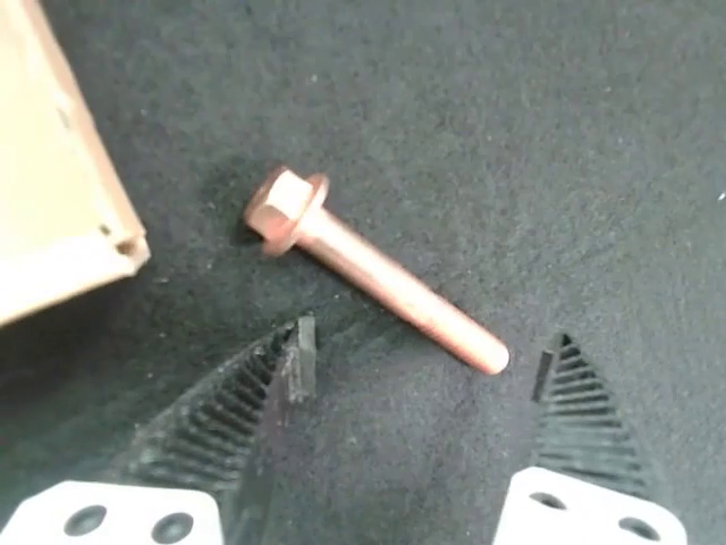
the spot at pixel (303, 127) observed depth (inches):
5.6
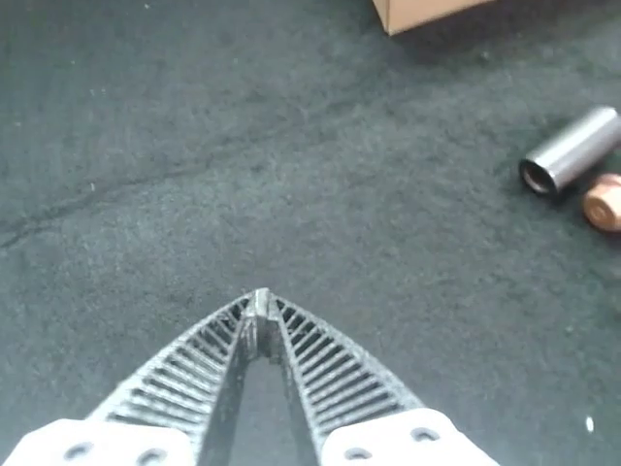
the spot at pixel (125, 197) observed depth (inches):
7.7
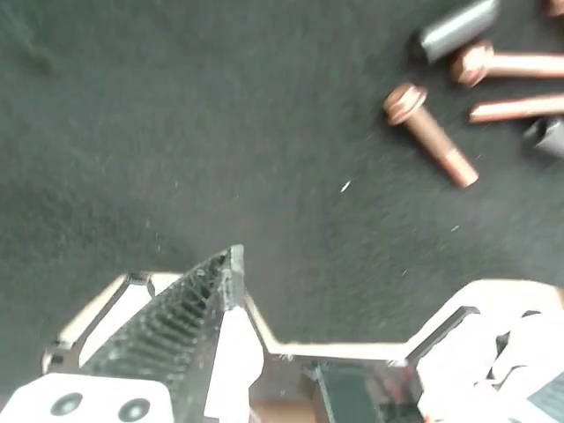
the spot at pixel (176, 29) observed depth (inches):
7.4
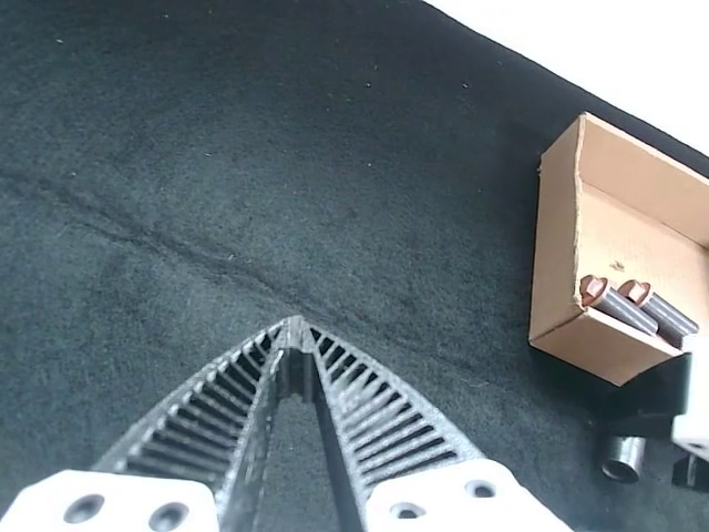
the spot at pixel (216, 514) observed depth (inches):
2.9
